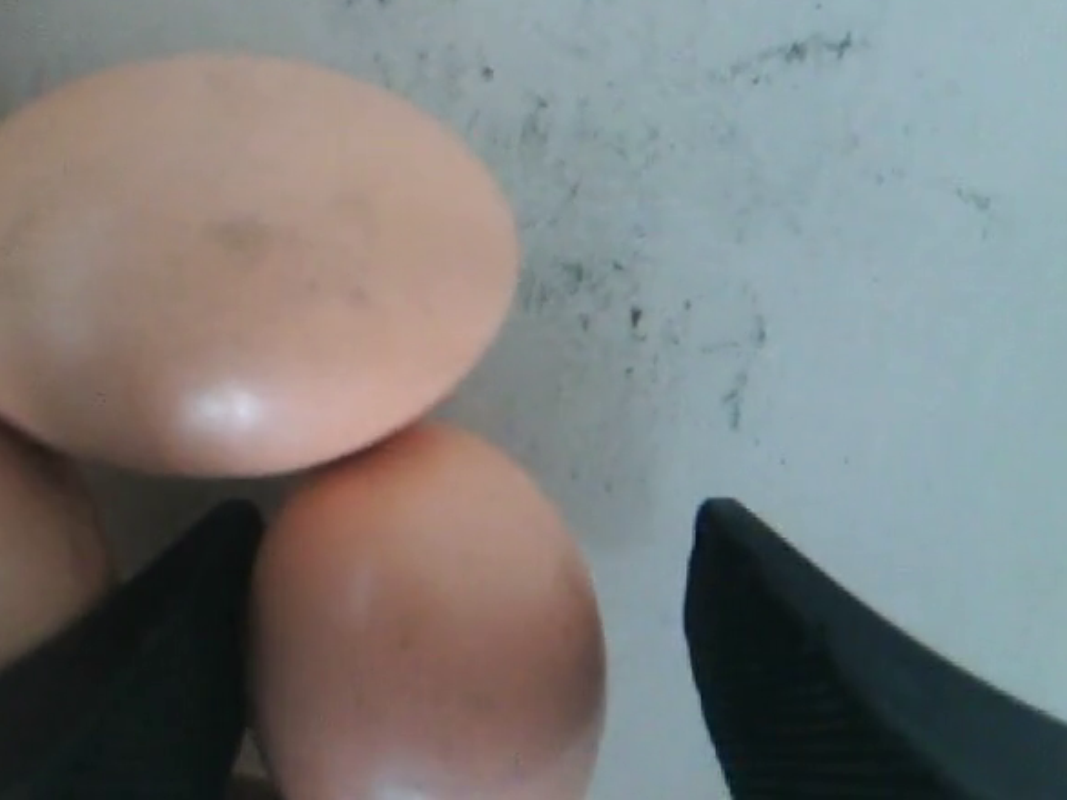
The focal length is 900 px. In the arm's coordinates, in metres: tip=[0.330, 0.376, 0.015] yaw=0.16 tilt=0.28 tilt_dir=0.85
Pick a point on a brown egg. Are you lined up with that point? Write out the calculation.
Brown egg: at (432, 625)
Spot straight below the gripper: (477, 563)
Offset right in the image ≈ -0.013 m
Offset up in the image ≈ 0.009 m (as if seen from straight overhead; perspective puts the point's pixel below the landing spot)
Image right, in the arm's axes = (cos(yaw), sin(yaw)) = (cos(0.16), sin(0.16)) = (0.987, 0.159)
Image up, in the arm's axes = (-sin(yaw), cos(yaw)) = (-0.159, 0.987)
Move = offset right × image right + offset up × image up = -0.013 × (0.987, 0.159) + 0.009 × (-0.159, 0.987) = (-0.014, 0.007) m
New position = tip + move = (0.330, 0.376) + (-0.014, 0.007) = (0.316, 0.383) m
Length of the move = √((-0.014)² + 0.007²) = 0.016 m
Lined up (within 0.02 m)? 0.016 < 0.02, so yes
